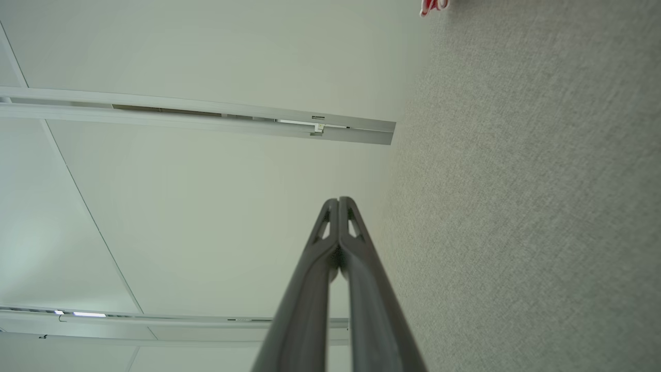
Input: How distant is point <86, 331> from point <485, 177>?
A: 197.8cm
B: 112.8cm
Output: A
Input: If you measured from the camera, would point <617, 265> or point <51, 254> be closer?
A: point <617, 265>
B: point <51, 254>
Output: A
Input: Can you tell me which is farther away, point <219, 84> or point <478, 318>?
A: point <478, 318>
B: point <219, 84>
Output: B
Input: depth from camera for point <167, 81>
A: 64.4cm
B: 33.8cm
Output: A
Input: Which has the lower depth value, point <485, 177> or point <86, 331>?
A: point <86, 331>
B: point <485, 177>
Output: B
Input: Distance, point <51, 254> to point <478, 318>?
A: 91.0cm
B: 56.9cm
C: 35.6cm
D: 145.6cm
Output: D
